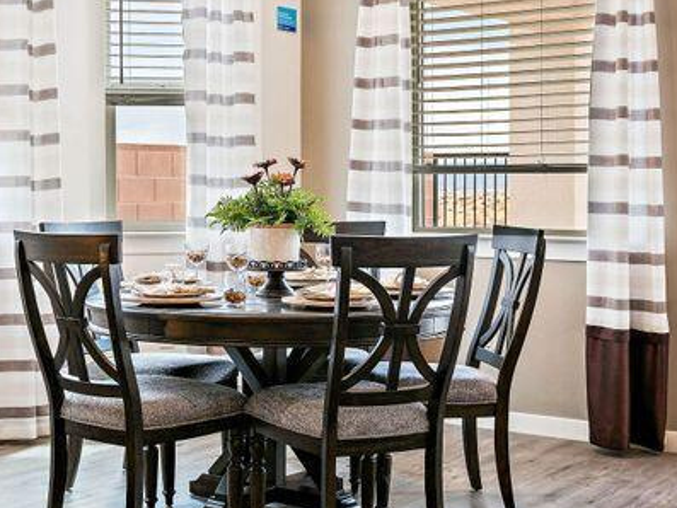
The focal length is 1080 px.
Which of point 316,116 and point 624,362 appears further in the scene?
point 316,116

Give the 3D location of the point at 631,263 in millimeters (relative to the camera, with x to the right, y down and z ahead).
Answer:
(1246, 37, 4701)

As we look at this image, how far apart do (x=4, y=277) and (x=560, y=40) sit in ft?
8.99

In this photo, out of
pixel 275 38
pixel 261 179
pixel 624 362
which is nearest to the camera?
pixel 261 179

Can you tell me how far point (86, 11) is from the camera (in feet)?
16.7

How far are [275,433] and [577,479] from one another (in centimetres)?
152

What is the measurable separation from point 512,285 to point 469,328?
147 centimetres

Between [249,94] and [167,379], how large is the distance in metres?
2.18

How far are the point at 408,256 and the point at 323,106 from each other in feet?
9.03

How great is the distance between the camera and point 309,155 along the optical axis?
5.71m

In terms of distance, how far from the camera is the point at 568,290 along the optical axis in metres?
5.01

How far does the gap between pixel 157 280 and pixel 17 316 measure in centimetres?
120

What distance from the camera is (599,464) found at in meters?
4.52

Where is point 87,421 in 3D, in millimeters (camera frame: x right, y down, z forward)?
(-754, 505, 3241)

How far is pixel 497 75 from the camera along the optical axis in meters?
5.22

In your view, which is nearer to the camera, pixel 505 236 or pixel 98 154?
pixel 505 236

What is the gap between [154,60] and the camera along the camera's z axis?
5250 millimetres

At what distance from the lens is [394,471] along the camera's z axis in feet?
14.2

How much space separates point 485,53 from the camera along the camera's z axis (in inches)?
206

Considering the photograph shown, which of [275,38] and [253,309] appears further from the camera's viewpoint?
[275,38]

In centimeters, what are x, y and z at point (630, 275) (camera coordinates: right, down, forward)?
(124, 9, 470)

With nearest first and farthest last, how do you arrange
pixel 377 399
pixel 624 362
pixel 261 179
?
1. pixel 377 399
2. pixel 261 179
3. pixel 624 362

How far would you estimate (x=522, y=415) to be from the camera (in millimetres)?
5131
